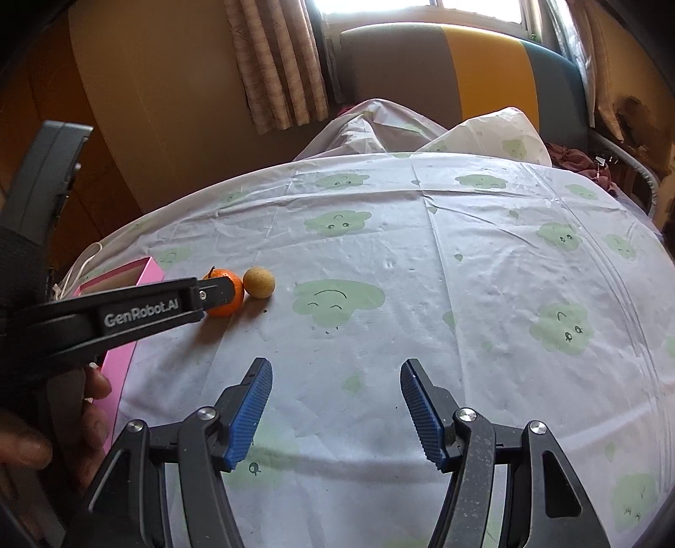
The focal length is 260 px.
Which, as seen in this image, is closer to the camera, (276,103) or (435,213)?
(435,213)

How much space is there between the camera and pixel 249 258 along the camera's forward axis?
0.789 feet

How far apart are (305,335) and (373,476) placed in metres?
0.10

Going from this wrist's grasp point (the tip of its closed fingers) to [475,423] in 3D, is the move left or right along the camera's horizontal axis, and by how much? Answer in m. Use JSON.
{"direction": "right", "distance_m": 0.044}

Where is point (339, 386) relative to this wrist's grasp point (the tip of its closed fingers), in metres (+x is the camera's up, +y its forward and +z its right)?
(-0.017, 0.015, 0.001)

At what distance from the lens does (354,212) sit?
25.7cm

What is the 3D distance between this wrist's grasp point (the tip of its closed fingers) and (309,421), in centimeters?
3.8

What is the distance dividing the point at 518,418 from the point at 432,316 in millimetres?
87

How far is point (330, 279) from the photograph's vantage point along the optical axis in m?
0.20

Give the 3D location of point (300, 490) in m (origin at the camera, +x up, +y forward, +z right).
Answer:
(-0.101, 0.105, -0.018)

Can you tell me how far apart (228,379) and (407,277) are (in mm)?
148

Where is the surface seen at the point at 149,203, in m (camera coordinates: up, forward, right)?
(0.595, 1.304, -1.223)

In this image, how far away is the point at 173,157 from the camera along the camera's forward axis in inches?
42.55

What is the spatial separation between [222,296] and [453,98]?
97.4 cm

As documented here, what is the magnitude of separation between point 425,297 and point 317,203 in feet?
0.56

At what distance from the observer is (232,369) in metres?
0.16

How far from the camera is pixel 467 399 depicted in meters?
0.12

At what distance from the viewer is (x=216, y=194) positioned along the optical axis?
13.84 inches

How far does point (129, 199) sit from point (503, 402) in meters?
1.94

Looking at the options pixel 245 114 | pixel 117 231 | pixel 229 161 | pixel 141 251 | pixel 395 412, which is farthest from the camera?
pixel 229 161

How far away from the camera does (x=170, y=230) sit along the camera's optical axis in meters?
0.32

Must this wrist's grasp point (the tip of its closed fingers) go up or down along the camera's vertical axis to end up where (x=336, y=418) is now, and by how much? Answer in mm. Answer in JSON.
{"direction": "down", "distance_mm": 32}

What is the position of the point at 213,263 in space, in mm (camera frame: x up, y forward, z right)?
(33, 250, -128)

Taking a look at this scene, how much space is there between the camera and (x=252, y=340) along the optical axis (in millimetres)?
177

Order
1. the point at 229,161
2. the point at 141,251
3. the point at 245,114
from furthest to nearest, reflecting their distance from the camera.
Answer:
the point at 229,161, the point at 245,114, the point at 141,251

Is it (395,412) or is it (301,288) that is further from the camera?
(301,288)

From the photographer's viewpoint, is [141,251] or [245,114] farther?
[245,114]
